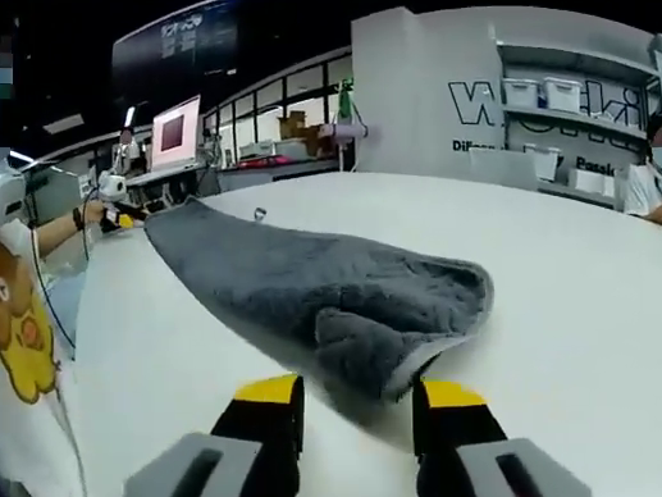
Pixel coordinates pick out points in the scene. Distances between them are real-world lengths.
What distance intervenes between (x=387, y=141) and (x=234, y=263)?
286.3 centimetres

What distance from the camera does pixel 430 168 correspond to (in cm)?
260.5

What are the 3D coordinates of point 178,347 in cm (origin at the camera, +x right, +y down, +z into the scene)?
(-12.4, 7.8, 18.1)

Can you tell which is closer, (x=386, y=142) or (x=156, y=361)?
(x=156, y=361)

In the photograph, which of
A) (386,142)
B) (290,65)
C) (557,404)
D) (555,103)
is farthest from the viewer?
(290,65)

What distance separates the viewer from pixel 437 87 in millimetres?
2242

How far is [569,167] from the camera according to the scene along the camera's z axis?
163.9 centimetres

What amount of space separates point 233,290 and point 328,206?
403 mm

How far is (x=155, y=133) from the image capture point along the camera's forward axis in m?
0.873

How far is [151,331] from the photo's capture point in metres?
0.199

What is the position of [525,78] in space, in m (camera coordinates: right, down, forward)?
(1.700, -1.564, 1.597)

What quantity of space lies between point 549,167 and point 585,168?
1.951ft

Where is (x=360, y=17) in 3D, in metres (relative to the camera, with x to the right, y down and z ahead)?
(0.257, -2.808, 2.370)

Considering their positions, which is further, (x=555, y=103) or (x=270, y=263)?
(x=555, y=103)

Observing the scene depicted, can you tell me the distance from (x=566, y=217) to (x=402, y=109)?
2.527 meters

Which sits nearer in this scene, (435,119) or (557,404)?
(557,404)

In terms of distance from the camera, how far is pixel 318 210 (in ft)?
1.853

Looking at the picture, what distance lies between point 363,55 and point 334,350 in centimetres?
333.3

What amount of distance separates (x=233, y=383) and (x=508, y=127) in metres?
2.731

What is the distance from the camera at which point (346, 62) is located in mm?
3256

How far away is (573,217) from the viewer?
18.31 inches

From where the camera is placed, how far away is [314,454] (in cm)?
10.4

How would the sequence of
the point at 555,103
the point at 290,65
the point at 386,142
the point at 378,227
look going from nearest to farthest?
1. the point at 378,227
2. the point at 555,103
3. the point at 386,142
4. the point at 290,65
